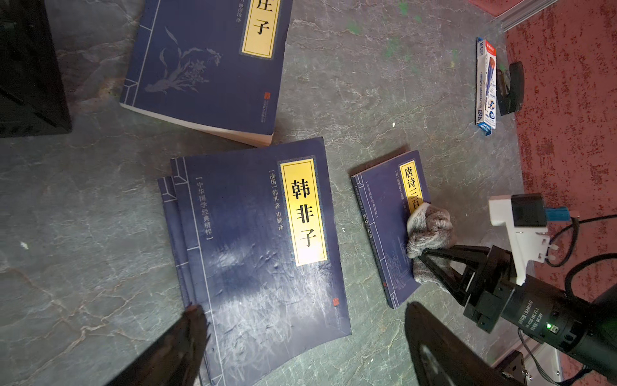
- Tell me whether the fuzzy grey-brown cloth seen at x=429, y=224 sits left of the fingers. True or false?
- false
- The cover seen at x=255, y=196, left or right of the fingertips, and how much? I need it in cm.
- left 4.4 centimetres
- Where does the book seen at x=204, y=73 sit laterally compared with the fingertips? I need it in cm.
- left 9.7 centimetres
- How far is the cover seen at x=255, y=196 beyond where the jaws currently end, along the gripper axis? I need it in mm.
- 105 millimetres
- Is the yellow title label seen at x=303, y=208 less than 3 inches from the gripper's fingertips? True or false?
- false
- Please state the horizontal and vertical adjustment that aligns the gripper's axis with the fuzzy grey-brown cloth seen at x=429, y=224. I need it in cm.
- right 17.9 centimetres, down 9.4 centimetres
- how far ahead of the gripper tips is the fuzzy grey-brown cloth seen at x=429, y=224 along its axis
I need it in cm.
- 19.8 centimetres
